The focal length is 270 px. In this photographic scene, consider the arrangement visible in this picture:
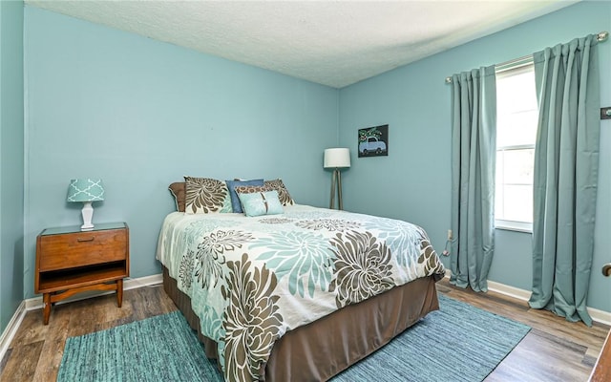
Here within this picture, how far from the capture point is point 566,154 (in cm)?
216

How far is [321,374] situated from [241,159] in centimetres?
254

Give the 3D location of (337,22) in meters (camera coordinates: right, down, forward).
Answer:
(0.29, -1.51, 2.46)

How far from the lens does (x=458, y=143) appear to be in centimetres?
284

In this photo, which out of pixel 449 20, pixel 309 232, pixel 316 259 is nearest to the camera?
pixel 316 259

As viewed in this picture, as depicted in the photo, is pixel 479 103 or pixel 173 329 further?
pixel 479 103

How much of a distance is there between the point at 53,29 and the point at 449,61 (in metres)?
3.77

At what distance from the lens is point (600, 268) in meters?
2.09

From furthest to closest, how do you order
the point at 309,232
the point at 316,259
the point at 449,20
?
1. the point at 449,20
2. the point at 309,232
3. the point at 316,259

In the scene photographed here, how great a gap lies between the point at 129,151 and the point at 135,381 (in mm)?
2030

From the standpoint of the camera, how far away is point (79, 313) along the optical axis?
2195mm

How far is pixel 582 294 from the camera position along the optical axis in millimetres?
2096

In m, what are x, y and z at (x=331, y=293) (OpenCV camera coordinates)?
(0.14, 0.55, 1.48)

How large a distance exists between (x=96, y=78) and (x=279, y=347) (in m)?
2.80

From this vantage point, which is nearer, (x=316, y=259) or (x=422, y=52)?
(x=316, y=259)

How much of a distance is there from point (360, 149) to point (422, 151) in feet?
3.15

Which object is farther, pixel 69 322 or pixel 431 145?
pixel 431 145

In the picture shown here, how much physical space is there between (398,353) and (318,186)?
2.75 m

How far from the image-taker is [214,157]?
320 centimetres

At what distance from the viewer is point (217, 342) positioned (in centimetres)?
141

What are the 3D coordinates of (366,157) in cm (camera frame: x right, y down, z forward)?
(87, -48, 392)

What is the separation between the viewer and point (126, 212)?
2680 millimetres

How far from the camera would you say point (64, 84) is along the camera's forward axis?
93.9 inches
